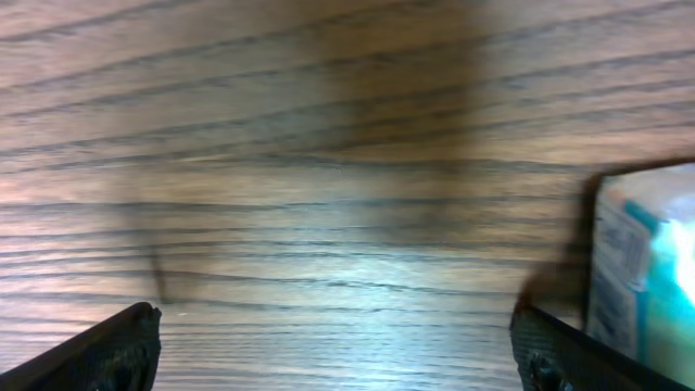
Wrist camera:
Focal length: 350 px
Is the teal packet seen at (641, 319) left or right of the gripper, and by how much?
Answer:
About 0.060 m to the right, I think.
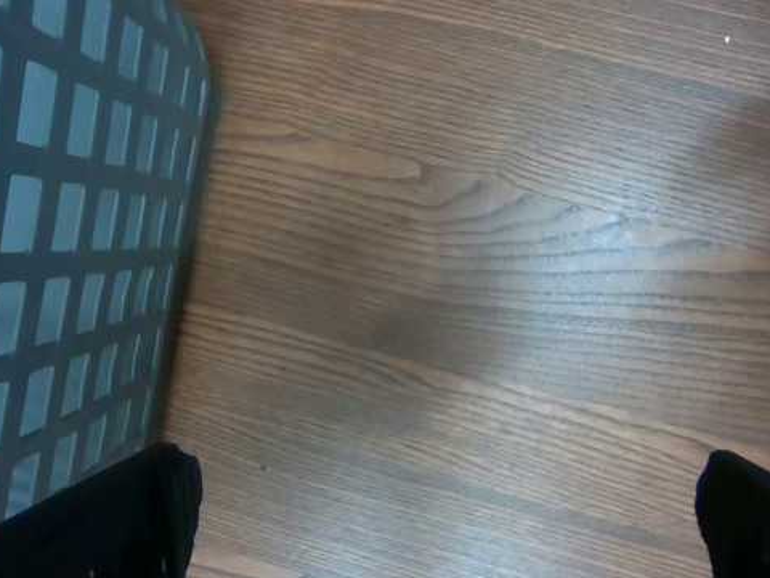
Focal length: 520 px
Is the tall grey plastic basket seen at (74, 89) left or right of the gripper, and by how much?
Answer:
About 0.135 m to the left, I think.
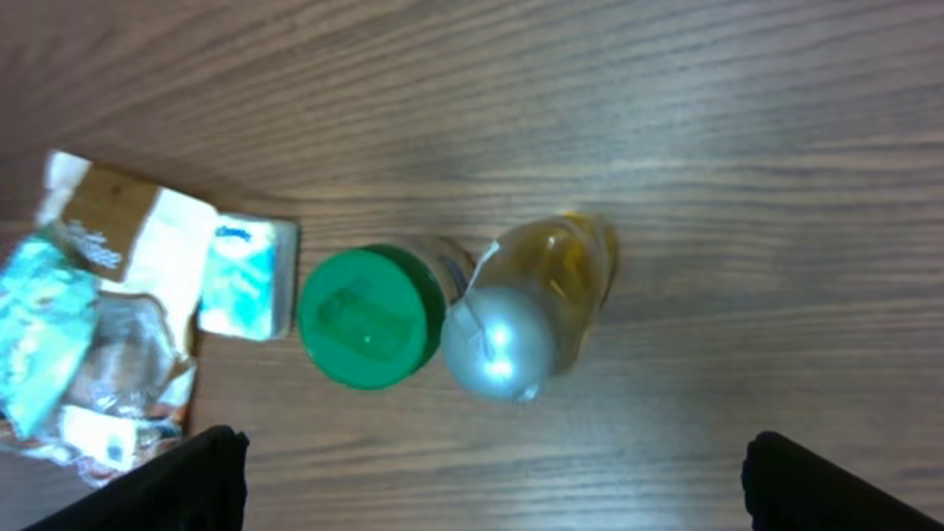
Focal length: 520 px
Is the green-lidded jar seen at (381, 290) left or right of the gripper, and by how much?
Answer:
About 0.057 m to the left, I think.
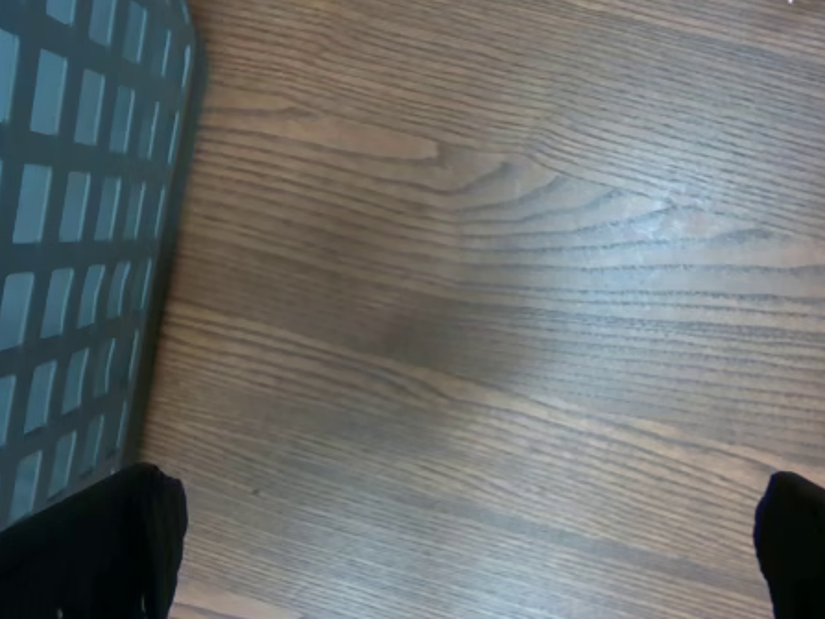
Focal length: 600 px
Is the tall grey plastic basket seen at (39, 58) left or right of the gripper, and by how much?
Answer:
About 0.136 m to the left, I think.
